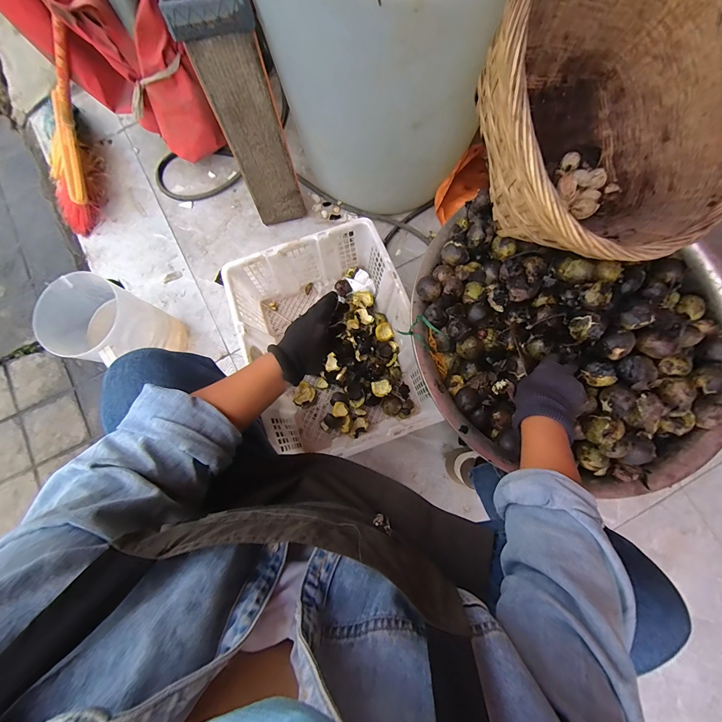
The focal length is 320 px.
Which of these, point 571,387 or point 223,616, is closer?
point 223,616

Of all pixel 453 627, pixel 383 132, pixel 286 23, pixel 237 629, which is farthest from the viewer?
pixel 383 132

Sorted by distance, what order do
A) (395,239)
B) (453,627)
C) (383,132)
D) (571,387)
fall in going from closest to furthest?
(453,627), (571,387), (383,132), (395,239)

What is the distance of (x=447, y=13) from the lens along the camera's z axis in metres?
0.43

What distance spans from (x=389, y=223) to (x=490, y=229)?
0.35 meters

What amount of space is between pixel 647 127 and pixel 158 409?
2.846ft

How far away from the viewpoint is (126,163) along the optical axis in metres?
0.96

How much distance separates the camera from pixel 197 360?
446 mm

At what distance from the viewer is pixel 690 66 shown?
0.51m

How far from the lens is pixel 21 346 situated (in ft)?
3.02

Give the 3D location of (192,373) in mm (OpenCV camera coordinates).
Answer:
(-220, 17, 424)

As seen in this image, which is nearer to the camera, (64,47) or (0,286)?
(64,47)

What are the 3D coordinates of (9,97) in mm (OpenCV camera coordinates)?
(-1131, -848, 1047)

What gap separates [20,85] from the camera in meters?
1.03

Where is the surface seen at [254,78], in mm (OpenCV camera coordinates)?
(-199, -526, 604)

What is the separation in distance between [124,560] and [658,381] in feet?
2.33

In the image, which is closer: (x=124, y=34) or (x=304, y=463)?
(x=304, y=463)

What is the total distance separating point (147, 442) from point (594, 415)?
24.15 inches

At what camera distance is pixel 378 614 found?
0.22 metres

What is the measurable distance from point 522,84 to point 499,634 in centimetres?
53.7

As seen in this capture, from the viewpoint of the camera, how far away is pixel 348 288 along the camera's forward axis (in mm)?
824

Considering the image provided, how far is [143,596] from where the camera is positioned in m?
0.20

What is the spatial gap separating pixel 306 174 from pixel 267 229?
0.21m
